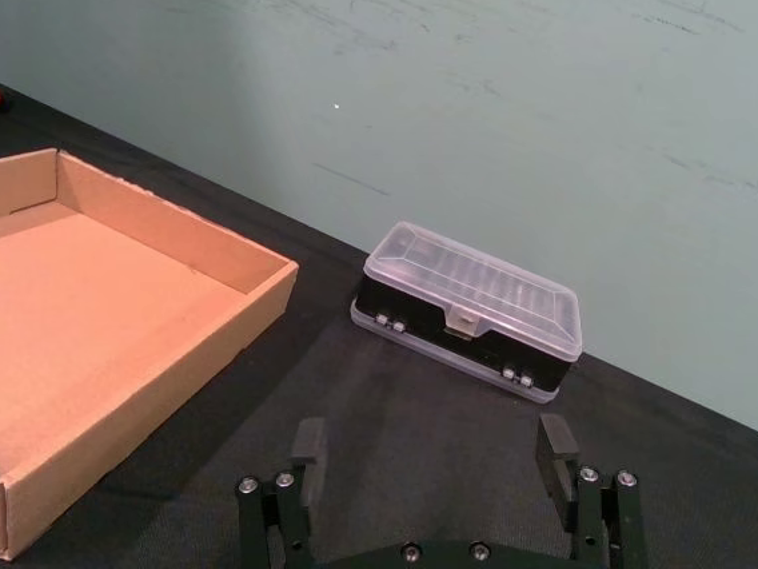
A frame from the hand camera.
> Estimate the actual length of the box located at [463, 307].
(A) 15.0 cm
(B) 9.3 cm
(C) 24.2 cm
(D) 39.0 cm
(A) 15.0 cm
